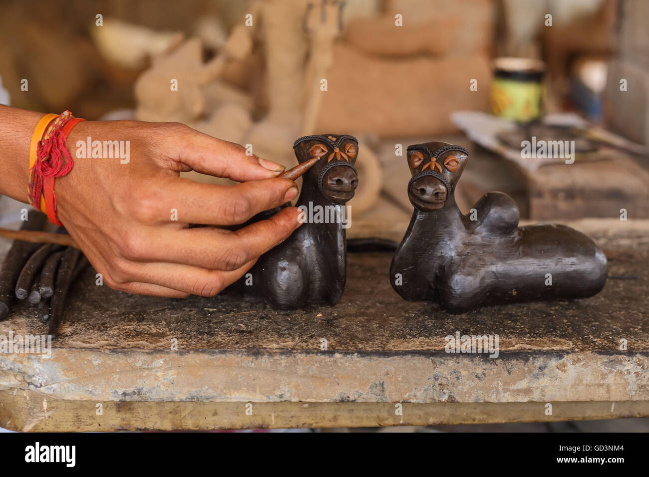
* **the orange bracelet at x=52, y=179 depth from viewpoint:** 657 millimetres
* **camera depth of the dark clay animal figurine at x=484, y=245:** 711 millimetres
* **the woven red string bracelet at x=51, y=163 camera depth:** 656 millimetres
